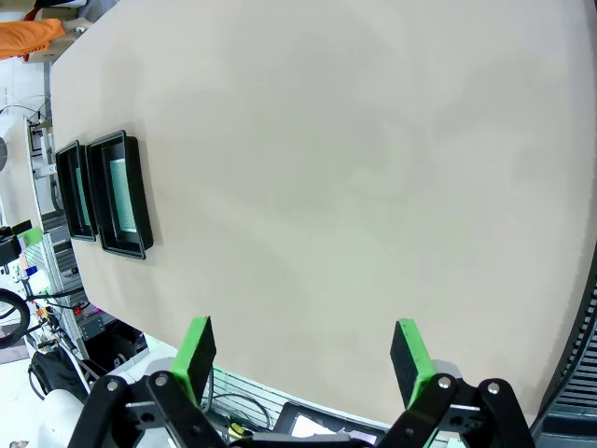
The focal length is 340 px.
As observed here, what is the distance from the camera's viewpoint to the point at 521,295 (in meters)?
0.240

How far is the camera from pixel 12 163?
131.2 centimetres

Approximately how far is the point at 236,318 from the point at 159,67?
350mm

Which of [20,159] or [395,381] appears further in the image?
[20,159]

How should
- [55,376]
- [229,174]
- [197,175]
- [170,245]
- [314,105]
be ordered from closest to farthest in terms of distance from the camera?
[314,105] < [229,174] < [197,175] < [170,245] < [55,376]

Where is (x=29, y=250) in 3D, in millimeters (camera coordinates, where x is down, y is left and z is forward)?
(99, 1557, 1490)

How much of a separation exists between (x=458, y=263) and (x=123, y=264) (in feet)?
1.788

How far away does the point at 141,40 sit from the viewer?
0.383 meters

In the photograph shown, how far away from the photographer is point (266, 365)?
16.79 inches

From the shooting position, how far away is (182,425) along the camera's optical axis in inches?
2.74

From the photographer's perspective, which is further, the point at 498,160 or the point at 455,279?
the point at 455,279

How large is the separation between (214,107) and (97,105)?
0.971 feet

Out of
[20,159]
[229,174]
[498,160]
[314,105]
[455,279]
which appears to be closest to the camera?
[498,160]

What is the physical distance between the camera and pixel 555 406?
0.702 feet

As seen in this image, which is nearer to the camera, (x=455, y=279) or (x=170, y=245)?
(x=455, y=279)

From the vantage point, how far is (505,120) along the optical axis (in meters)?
0.213

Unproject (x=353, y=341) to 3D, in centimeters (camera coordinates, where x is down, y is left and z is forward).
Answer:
(11.5, -5.9, 34.3)

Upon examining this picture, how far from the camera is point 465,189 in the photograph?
24.5 centimetres

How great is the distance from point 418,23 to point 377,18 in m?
0.036

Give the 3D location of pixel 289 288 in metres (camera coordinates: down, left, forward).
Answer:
(0.061, 0.010, 0.368)

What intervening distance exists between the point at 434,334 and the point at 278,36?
32.5 centimetres

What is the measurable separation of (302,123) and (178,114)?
17.8cm

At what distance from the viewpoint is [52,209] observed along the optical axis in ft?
6.136
